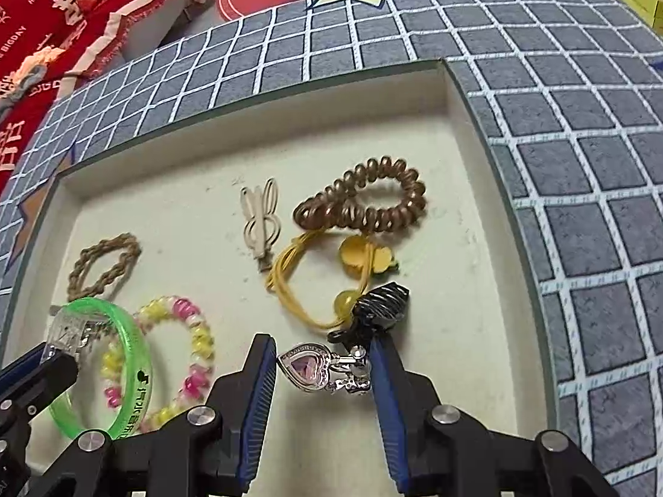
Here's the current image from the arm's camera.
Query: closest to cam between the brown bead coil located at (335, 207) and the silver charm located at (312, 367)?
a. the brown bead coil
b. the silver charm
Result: b
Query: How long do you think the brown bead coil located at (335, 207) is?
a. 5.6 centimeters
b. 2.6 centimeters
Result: a
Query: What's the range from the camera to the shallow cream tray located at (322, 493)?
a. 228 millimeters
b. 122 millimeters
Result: b
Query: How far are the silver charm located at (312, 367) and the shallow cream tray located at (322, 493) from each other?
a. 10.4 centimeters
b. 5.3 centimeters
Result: b
